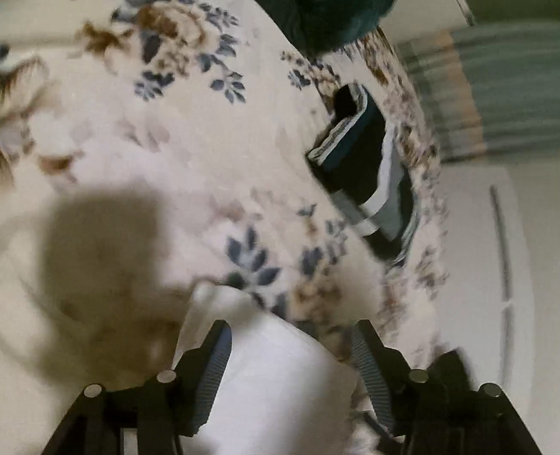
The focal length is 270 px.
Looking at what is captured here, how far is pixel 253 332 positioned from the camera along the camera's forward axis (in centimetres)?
21.8

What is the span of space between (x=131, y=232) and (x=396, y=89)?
2.968 ft

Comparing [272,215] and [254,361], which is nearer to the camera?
[254,361]

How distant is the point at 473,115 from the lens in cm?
111.9

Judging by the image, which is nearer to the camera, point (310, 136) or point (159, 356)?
point (159, 356)

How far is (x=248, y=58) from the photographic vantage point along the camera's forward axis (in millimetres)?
270

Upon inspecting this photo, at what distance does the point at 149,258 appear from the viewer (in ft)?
0.549

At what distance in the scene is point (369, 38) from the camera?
0.651 meters

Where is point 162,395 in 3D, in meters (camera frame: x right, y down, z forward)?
(-0.036, 0.049, 0.061)

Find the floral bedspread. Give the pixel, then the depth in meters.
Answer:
(116, 143), 0.153 meters

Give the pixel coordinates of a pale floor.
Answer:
(548, 307)

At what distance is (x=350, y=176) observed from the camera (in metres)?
0.330

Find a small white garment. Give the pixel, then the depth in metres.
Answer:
(284,393), 0.227 metres

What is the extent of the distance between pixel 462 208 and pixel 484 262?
35.0cm

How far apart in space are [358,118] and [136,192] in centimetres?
30.2

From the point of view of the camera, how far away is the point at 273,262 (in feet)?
0.853

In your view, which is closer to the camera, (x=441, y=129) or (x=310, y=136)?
(x=310, y=136)

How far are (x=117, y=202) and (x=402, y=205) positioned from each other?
0.446 metres

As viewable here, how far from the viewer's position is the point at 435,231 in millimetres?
849

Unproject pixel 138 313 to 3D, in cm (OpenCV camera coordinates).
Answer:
(-9.7, 5.5, 15.3)
